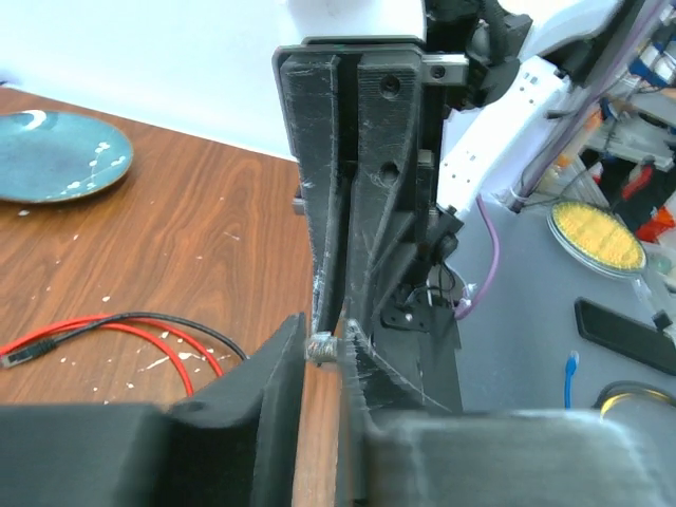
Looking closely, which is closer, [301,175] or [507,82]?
[301,175]

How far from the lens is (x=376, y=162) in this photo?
0.548ft

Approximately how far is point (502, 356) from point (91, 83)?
33.01 inches

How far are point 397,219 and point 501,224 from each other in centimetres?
64.4

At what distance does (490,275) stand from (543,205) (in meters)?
0.280

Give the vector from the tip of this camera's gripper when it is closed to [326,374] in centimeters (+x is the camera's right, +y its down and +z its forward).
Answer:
(-1.3, 11.4, 33.6)

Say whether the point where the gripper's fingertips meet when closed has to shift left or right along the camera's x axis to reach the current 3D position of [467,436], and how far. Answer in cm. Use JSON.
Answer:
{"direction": "right", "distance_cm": 1.8}

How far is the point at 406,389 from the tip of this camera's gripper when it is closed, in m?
0.067

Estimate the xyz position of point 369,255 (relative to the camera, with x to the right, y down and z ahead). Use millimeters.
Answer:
(10, -1, 170)

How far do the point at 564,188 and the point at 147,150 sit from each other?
832 millimetres

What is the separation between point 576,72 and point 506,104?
0.078m

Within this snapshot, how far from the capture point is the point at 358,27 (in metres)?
0.167

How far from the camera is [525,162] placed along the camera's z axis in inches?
30.46

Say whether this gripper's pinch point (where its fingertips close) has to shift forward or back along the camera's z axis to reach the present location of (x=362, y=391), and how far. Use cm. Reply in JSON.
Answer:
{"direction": "back", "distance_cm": 6.7}

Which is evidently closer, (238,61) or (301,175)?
(301,175)

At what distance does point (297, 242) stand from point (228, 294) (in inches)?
5.56

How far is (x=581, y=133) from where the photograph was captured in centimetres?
71.9

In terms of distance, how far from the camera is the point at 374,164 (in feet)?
0.550

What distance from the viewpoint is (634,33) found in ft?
1.747

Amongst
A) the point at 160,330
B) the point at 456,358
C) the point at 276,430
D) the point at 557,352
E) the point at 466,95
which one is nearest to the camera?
the point at 276,430

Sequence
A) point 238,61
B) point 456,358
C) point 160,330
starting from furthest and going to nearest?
point 238,61 > point 456,358 > point 160,330

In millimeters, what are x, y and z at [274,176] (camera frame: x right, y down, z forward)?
(-123, -139, 716)

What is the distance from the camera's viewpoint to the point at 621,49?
55.3cm

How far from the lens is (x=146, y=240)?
21.50 inches

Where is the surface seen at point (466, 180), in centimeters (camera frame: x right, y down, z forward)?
(14.6, -9.2, 49.2)

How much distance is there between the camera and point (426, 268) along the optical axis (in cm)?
56.3

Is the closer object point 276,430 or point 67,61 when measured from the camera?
point 276,430
